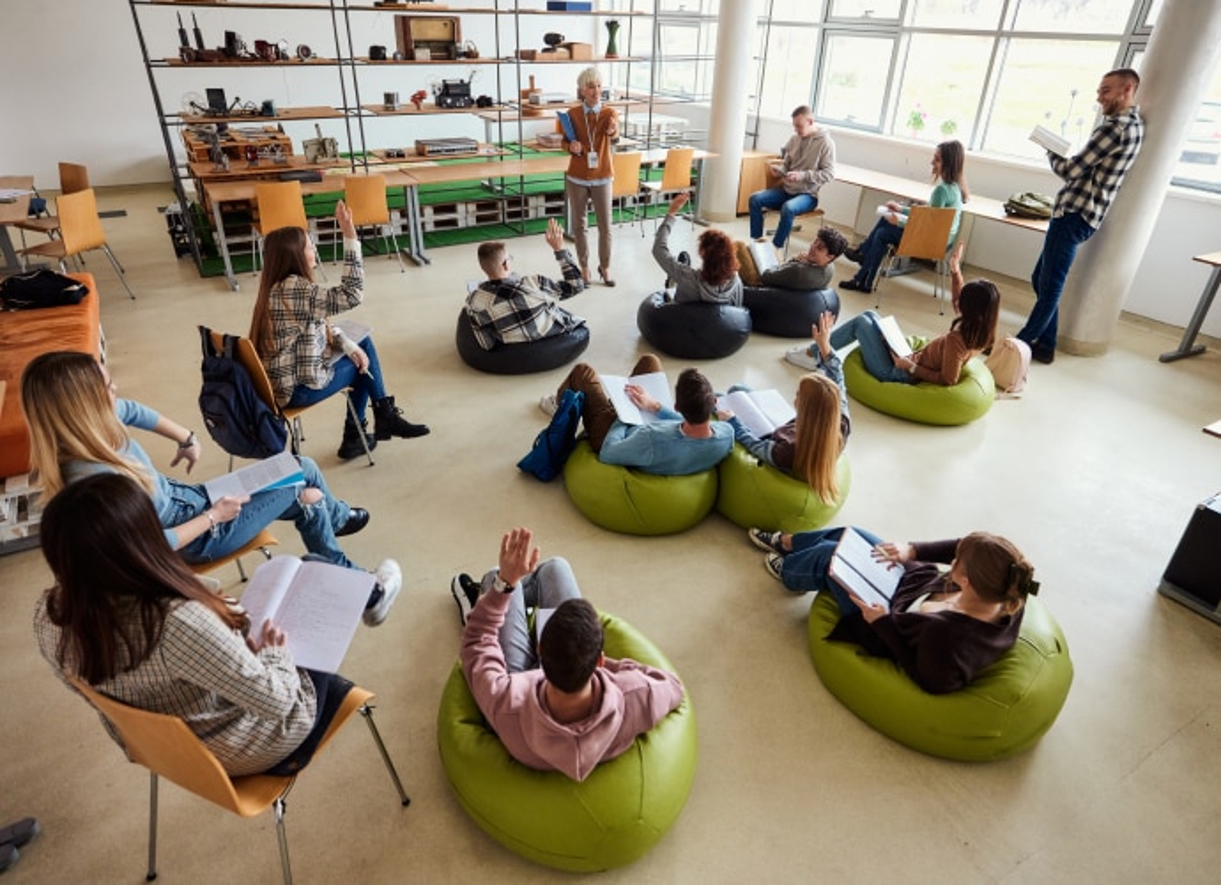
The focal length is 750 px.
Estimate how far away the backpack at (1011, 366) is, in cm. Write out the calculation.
Opposite edges: (1009, 336), (1009, 395)
True span ≈ 37.8 cm
Span in pixels = 395 - 336 = 59 px
Distance = focal length * true span / span in pixels = 750 * 37.8 / 59 = 480.5 cm
